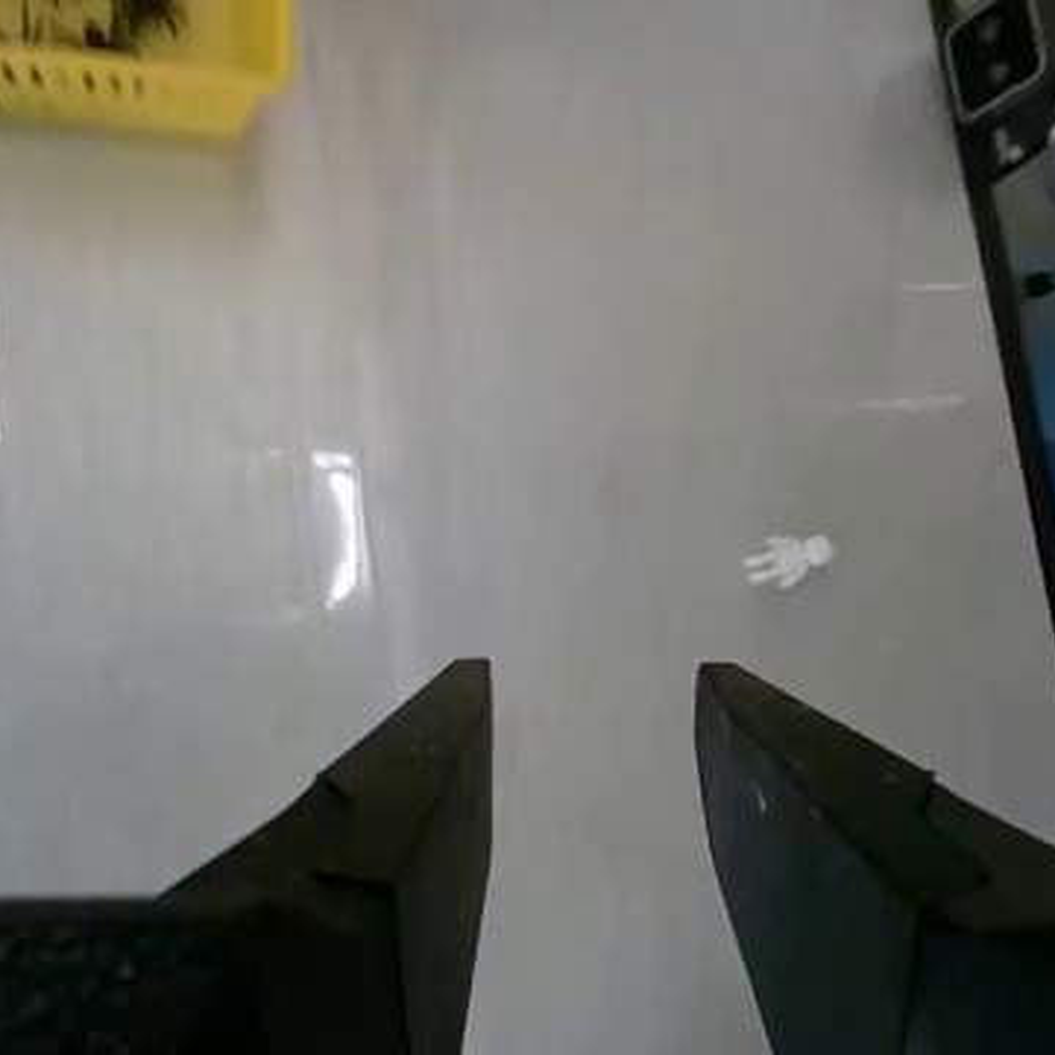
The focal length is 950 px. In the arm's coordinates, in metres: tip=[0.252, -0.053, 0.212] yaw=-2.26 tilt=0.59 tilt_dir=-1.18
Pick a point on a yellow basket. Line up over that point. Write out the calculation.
Yellow basket: at (183, 89)
Spot straight below the gripper: (350, 700)
Gap right in the image ≈ -0.060 m
Gap up in the image ≈ 0.177 m
Image right, in the arm's axes = (cos(yaw), sin(yaw)) = (cos(-2.26), sin(-2.26)) = (-0.636, -0.772)
Image up, in the arm's axes = (-sin(yaw), cos(yaw)) = (0.772, -0.636)
Move = gap right × image right + gap up × image up = -0.060 × (-0.636, -0.772) + 0.177 × (0.772, -0.636) = (0.175, -0.066) m
Goal = tip + move = (0.252, -0.053) + (0.175, -0.066) = (0.427, -0.119) m
Length of the move = √(0.175² + (-0.066)²) = 0.187 m
Already lined up (within 0.02 m)? 0.187 ≥ 0.02, so no
